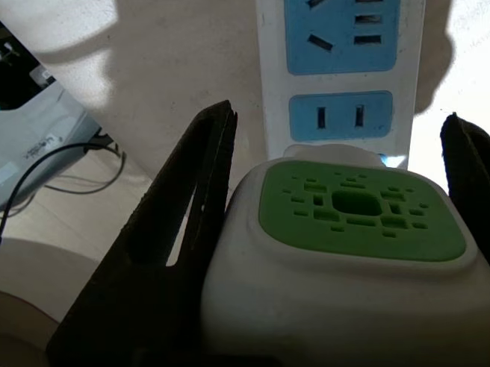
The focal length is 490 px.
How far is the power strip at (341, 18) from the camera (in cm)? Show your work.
Real size: about 5.4 cm
Opposite edges: (256, 13), (423, 23)
Size in pixels = sqrt((423 - 256)^2 + (23 - 13)^2) = 167 px
Distance = focal length * real size / size in pixels = 490 * 5.4 / 167 = 15.8 cm
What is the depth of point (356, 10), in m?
0.153
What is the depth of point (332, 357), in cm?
6.9
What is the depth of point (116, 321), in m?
0.069
